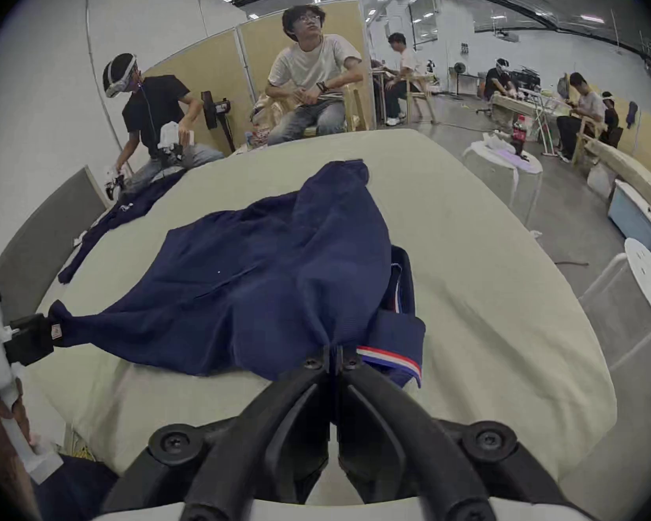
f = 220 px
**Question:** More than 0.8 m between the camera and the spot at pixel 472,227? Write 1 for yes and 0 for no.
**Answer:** 0

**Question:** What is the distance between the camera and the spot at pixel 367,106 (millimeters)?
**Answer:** 1310 mm

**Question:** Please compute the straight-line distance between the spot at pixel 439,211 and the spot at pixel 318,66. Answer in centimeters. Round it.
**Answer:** 121 cm

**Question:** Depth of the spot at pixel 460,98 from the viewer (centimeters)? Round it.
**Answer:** 447 cm

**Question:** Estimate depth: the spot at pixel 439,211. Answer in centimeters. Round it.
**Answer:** 39 cm

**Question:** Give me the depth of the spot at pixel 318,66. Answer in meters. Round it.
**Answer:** 0.98 m

